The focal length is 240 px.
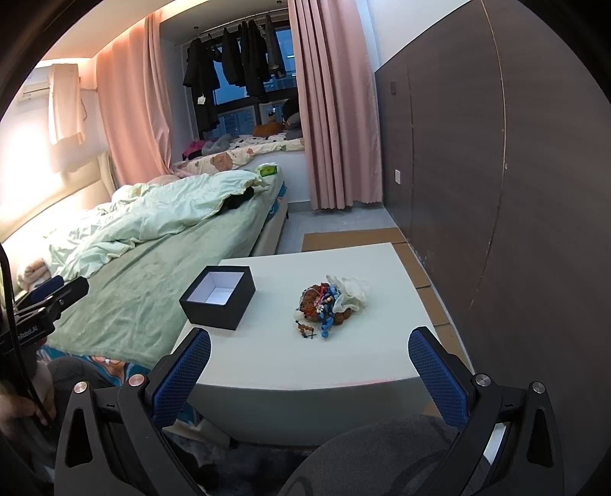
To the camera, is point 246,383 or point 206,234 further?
point 206,234

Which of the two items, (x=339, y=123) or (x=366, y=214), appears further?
(x=366, y=214)

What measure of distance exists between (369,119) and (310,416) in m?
1.89

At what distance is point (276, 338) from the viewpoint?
36.5 cm

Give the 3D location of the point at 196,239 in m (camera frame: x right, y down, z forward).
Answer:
(-0.396, -0.082, 0.765)

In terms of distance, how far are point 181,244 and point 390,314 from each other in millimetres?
713

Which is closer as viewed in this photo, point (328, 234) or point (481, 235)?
point (481, 235)

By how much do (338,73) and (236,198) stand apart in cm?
127.5

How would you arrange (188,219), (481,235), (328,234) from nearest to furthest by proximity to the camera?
(481,235) → (188,219) → (328,234)

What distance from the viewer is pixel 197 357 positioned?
0.09 m

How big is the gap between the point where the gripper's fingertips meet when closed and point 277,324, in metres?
0.28

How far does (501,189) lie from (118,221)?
1.64 meters

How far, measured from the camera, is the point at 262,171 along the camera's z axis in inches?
59.15

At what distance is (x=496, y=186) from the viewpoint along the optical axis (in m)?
0.50

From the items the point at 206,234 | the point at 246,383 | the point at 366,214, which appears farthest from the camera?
the point at 366,214

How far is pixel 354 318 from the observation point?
1.241 ft

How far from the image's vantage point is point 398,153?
134.5 centimetres

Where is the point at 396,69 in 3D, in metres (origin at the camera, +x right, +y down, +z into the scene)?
(0.526, -1.156, 0.978)

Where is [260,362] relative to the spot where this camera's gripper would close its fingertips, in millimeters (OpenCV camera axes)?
(-73, 113, 195)

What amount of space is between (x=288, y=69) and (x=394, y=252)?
278.1 centimetres

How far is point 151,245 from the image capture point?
766mm

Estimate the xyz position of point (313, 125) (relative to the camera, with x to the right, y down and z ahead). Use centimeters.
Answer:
(3.8, -104.6, 157.5)

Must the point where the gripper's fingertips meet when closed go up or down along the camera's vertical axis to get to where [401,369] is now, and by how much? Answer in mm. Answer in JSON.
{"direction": "down", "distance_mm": 107}

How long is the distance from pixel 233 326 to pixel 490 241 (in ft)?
2.44

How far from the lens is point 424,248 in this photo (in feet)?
3.80

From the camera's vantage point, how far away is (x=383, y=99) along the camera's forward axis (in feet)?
4.51

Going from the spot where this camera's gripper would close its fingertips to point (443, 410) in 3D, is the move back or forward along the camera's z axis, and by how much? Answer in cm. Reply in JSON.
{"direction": "back", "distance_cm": 6.3}
